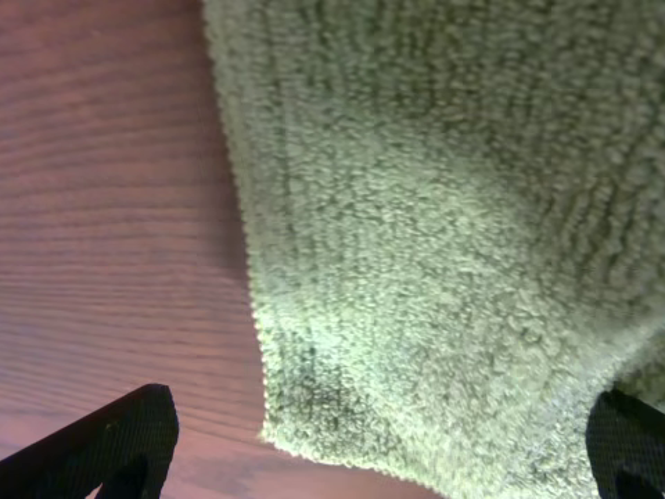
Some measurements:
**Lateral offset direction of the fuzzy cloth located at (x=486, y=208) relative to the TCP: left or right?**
Right.

